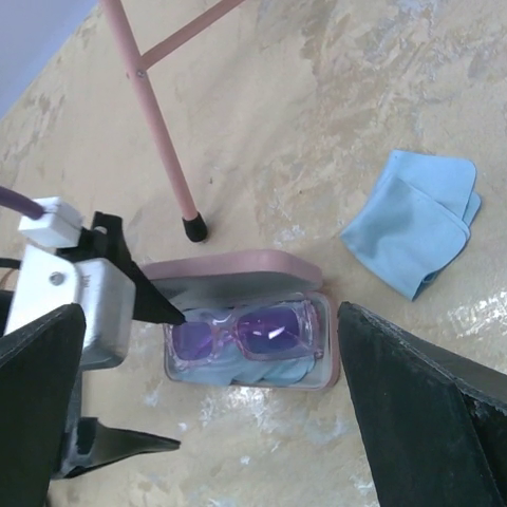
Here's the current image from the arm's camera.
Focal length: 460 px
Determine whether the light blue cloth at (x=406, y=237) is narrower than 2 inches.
No.
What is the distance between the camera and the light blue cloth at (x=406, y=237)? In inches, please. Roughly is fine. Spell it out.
Twelve inches.
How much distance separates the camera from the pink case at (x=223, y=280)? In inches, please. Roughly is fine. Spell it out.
Twelve inches.
